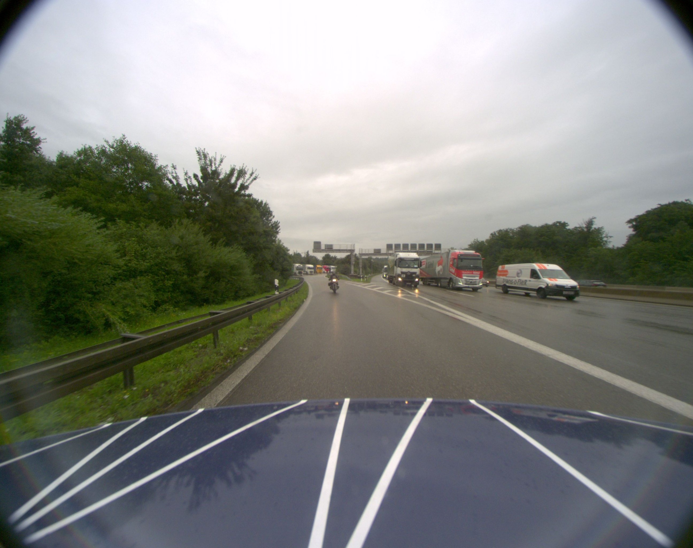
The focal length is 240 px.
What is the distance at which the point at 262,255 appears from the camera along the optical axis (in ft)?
80.2

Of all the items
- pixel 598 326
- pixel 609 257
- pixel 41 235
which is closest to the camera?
pixel 41 235

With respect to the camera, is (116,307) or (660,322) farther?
(660,322)

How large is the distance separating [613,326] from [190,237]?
17.3m

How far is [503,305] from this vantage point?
12.4 metres

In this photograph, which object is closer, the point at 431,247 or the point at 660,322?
the point at 660,322

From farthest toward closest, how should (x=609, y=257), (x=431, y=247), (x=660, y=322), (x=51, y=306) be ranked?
(x=609, y=257) → (x=431, y=247) → (x=660, y=322) → (x=51, y=306)

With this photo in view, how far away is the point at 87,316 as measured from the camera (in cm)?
637

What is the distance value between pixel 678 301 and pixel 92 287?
29.6 m

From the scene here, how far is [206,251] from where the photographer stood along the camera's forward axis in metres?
13.5

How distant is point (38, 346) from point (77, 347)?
1.03 metres

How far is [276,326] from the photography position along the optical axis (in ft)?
25.3

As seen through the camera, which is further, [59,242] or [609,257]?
[609,257]

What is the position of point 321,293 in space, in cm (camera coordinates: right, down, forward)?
(-212, 139, 1961)

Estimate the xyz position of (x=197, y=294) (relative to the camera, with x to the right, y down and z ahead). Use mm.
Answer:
(-8188, 952, 13271)

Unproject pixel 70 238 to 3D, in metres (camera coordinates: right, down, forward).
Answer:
(-7.03, -0.97, 6.17)

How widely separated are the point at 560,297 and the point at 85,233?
76.3 ft

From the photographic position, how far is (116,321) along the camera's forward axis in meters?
6.52

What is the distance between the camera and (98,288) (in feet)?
24.8

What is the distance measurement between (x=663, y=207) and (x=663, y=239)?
19861mm

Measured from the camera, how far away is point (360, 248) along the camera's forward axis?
2306 inches

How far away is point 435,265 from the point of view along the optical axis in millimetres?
29659

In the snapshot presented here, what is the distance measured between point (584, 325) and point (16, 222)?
47.0ft
